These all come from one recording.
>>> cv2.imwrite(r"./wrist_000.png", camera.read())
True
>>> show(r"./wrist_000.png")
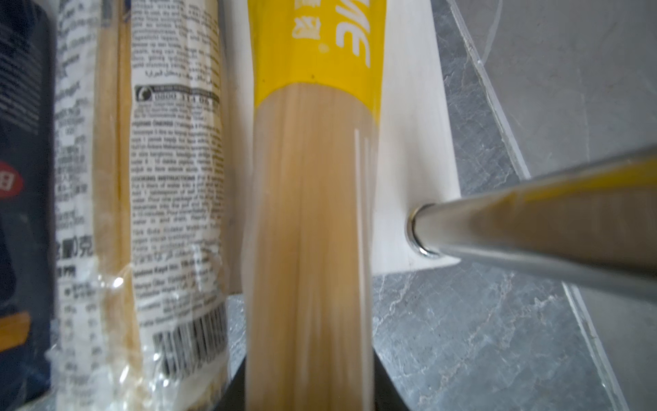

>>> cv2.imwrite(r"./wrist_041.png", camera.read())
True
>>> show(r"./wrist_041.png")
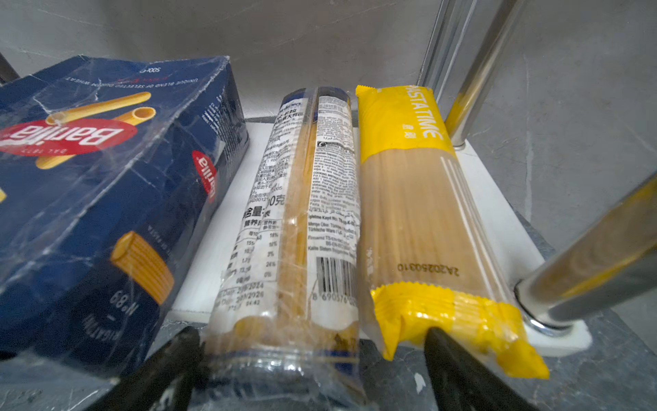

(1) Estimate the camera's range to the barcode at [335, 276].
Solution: Roughly 4.2 in.
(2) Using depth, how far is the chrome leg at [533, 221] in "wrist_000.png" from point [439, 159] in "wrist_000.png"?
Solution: Roughly 3.1 in.
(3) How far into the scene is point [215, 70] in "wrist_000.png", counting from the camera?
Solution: Roughly 4.5 in.
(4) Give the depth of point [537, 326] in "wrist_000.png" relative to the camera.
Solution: Roughly 7.7 in.
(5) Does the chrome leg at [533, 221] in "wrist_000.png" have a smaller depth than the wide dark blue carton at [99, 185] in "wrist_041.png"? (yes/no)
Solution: Yes.
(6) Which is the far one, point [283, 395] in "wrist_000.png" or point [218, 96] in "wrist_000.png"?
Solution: Point [218, 96] in "wrist_000.png".
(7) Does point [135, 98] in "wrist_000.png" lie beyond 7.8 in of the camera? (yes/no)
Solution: No.
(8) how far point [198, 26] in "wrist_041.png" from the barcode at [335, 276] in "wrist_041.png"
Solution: Roughly 15.9 in.
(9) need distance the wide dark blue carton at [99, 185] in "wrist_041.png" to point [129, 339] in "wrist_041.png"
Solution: Roughly 2.5 in.
